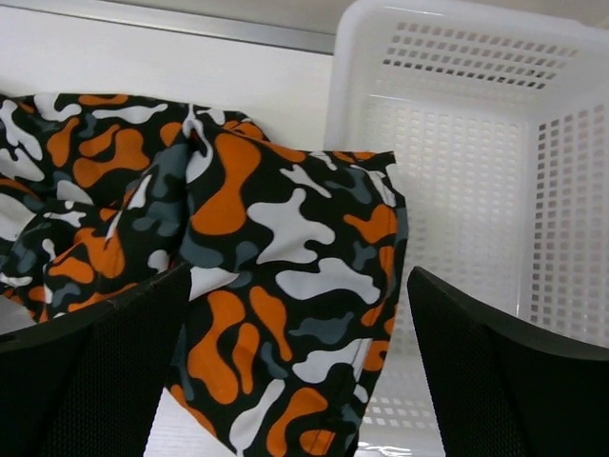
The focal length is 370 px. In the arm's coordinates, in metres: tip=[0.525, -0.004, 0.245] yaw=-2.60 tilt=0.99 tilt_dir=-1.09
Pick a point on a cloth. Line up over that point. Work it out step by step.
Cloth: pixel (301, 351)
Where the gripper would land: (293, 269)
Offset right in the image ≈ 0.005 m
Offset up in the image ≈ -0.050 m
Image right, in the arm's axes = (cos(yaw), sin(yaw)) = (cos(-2.60), sin(-2.60)) = (-0.857, -0.516)
Image up, in the arm's axes = (-sin(yaw), cos(yaw)) = (0.516, -0.857)
Move = offset right × image right + offset up × image up = 0.005 × (-0.857, -0.516) + (-0.050) × (0.516, -0.857) = (-0.030, 0.040) m
Target = tip + move = (0.525, -0.004) + (-0.030, 0.040) = (0.495, 0.036) m
Distance to move = √((-0.030)² + 0.040²) = 0.050 m
Lined up before the move (within 0.02 m)? 0.050 ≥ 0.02, so no
